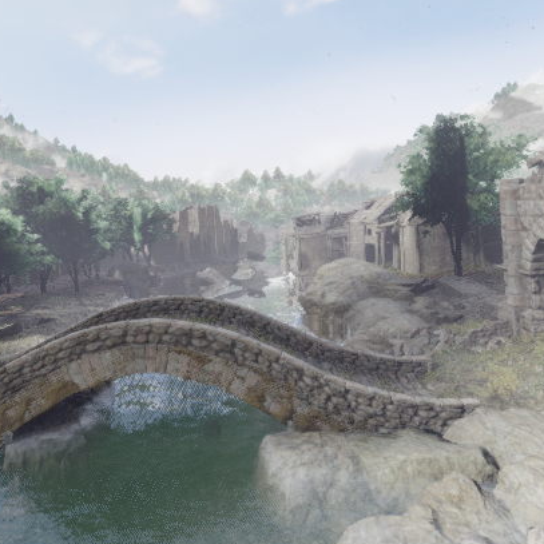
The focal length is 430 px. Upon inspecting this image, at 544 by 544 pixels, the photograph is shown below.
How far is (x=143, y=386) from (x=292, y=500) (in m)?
12.1

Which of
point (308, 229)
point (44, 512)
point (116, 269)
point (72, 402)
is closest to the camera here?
point (44, 512)

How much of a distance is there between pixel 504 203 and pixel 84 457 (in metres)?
19.2

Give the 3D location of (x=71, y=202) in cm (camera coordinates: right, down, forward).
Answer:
(-2090, -727, 4221)

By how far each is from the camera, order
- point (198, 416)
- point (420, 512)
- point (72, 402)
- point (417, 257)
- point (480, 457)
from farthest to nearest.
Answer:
point (417, 257), point (198, 416), point (72, 402), point (480, 457), point (420, 512)

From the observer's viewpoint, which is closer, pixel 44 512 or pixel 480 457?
pixel 480 457

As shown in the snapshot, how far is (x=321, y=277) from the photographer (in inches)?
1829

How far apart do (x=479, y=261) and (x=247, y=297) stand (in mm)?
25576

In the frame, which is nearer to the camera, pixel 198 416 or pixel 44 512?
pixel 44 512

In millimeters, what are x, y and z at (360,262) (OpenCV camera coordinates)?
(8915, -1276, 45547)

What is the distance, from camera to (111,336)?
13.7m

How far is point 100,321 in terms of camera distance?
17.4 metres

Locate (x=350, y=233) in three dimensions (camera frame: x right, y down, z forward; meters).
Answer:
(10.55, -5.68, 59.65)

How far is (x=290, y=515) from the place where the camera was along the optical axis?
11.9m

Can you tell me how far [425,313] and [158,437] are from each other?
49.7ft

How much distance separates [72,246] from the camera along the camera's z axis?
44214 mm

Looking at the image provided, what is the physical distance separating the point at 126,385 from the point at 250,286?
137 feet

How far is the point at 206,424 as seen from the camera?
55.4 feet

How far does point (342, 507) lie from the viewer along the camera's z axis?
12007 millimetres

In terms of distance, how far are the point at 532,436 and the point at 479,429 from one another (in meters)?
1.26

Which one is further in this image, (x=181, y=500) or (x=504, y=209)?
(x=504, y=209)

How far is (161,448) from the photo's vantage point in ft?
53.6

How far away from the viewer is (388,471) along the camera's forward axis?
1188 cm
